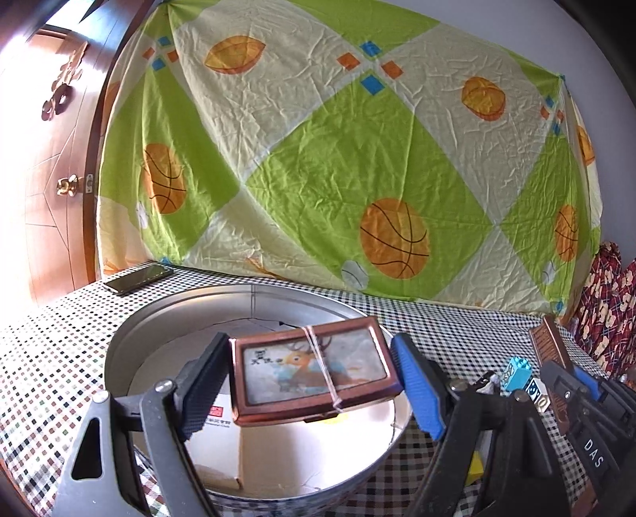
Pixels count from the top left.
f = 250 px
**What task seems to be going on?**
A gripper is holding a brown-framed case over a round metal tub, either putting it in or taking it out.

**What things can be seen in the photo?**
Grippers, brown-framed case, round metal tub, white box, phone, small blocks, checked cloth, patterned sheet, door

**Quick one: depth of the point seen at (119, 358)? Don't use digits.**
Sixteen centimetres.

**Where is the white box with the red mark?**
It is inside the round metal tub, below the brown-framed case.

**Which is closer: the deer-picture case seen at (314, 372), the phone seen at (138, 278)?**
The deer-picture case.

